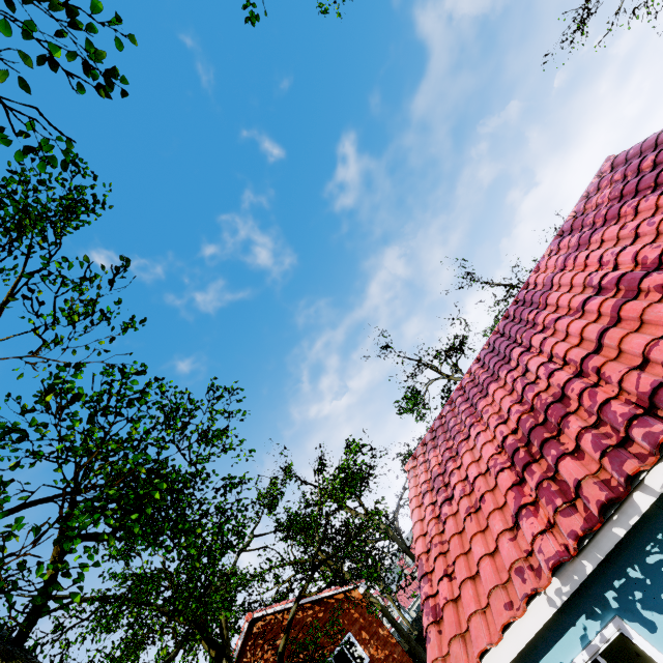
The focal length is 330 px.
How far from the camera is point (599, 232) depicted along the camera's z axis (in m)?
7.08

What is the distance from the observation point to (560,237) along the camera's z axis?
888 centimetres

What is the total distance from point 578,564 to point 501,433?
272 centimetres

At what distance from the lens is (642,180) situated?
6602mm

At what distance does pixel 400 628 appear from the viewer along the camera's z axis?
27953 millimetres

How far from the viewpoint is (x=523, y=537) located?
498 centimetres

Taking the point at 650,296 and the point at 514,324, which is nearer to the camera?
the point at 650,296

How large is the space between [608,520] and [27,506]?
10132 mm

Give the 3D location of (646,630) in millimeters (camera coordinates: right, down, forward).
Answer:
(3951, 3744, 4152)

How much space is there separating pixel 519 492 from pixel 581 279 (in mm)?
4473

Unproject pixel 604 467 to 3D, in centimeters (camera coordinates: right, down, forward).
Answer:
(356, 178, 432)

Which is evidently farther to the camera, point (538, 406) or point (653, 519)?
point (538, 406)

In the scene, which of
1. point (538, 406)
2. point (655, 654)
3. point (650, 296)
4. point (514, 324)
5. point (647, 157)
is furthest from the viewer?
point (514, 324)

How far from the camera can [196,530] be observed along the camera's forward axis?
7.81 m

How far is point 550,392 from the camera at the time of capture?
6.11 m

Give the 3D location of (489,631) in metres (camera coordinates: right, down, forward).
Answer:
(2.24, 4.24, 4.69)

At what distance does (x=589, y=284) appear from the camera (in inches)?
258

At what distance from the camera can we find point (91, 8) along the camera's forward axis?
457 centimetres

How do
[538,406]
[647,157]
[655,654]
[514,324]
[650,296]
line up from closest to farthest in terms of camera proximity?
[655,654] → [650,296] → [538,406] → [647,157] → [514,324]

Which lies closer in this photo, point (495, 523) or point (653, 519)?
point (653, 519)

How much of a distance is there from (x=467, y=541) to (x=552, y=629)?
1.60 metres

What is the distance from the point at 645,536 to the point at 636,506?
83 cm

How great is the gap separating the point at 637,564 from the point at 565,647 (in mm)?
1594
